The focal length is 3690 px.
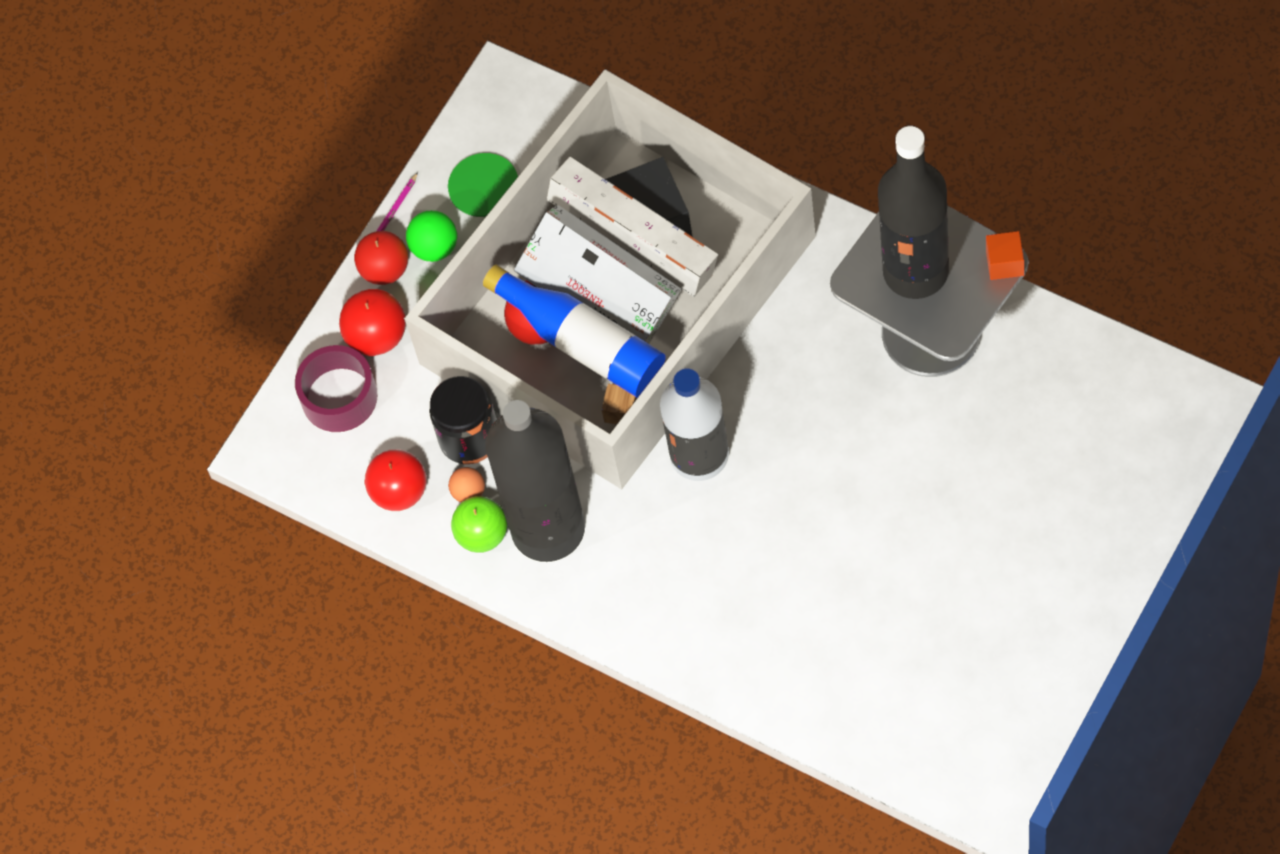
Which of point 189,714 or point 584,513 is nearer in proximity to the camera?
point 584,513

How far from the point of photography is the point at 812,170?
5.48 m

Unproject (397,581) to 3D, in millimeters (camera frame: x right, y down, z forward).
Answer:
(-345, 220, 5256)

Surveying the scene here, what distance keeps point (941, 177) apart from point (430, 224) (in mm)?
688

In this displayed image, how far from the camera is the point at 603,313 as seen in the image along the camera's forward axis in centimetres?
432.1

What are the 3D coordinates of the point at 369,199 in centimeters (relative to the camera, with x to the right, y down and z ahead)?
(-40.5, -34.1, 552.9)

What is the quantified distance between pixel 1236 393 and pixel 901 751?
1.934 feet

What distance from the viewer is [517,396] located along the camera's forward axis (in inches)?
168.43

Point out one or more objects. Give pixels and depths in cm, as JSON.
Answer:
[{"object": "box", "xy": [596, 274], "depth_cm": 430.9}]

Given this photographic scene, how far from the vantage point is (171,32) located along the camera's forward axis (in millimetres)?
5687

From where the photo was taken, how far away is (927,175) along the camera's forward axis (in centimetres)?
402.0

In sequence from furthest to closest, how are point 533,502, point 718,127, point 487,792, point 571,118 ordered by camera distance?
point 718,127 > point 487,792 > point 571,118 > point 533,502

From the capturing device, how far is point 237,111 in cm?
561.5

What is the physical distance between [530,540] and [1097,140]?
1.57 m

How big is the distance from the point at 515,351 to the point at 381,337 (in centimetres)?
16.2

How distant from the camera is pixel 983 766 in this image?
13.560 ft

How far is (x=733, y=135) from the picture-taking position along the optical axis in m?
5.52

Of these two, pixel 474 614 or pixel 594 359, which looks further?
pixel 474 614
